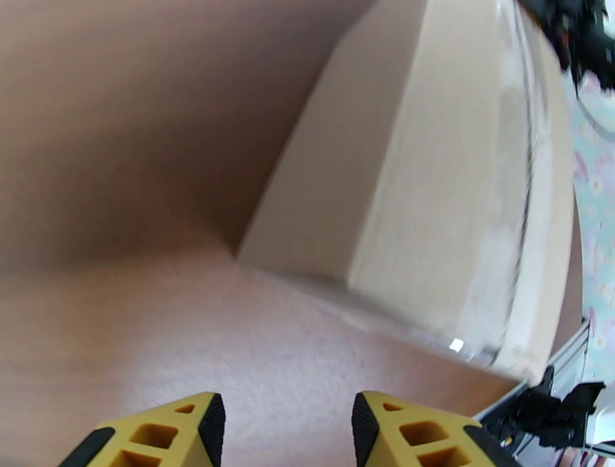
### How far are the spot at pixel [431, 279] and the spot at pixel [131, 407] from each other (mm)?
My estimate is 233 mm.

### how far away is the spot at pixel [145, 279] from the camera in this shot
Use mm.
Maybe 213 mm.

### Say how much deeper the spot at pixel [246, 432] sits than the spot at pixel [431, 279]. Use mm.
The spot at pixel [246, 432] is 138 mm farther back.

